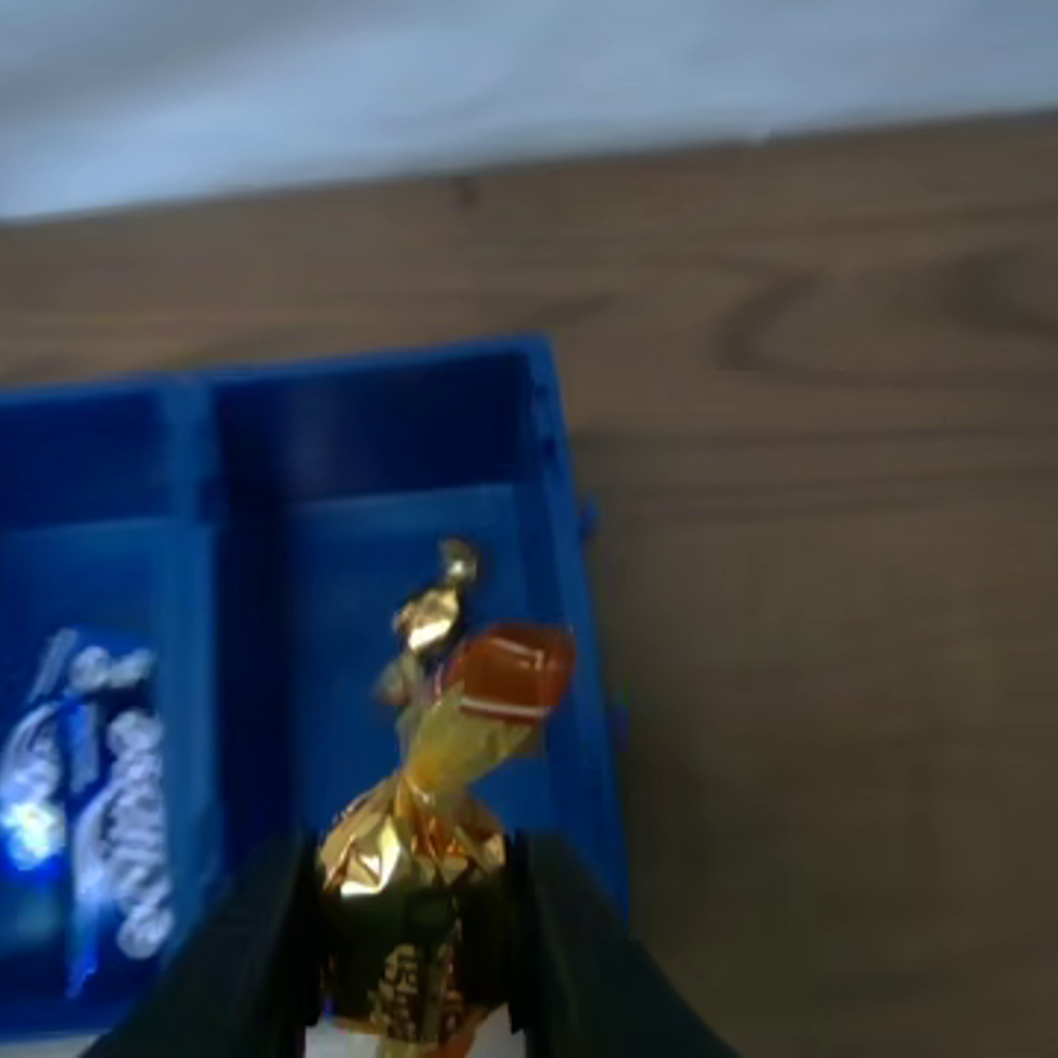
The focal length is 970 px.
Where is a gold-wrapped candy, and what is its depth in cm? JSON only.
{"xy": [412, 853], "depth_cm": 8.5}
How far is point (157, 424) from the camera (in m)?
0.275
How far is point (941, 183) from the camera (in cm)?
37.5
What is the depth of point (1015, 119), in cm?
38.2
